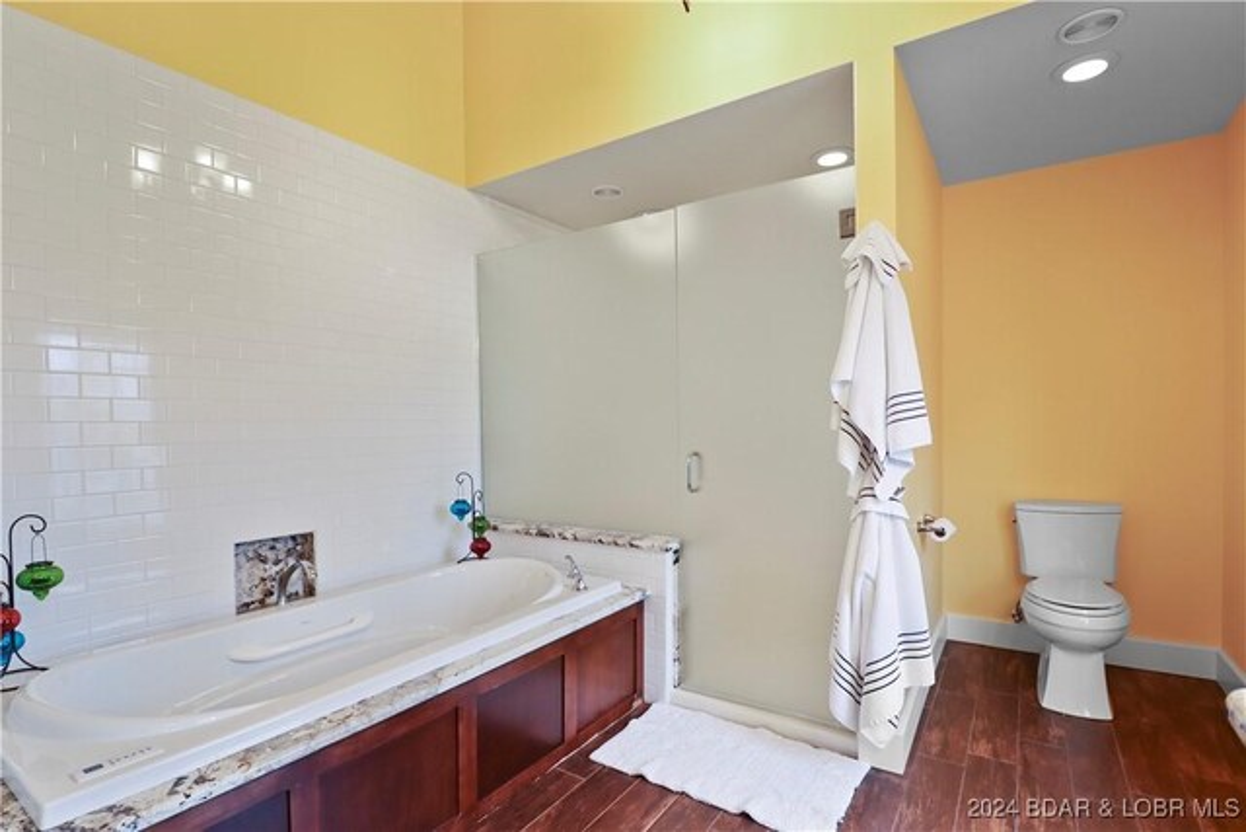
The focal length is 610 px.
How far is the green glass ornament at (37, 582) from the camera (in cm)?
164.6
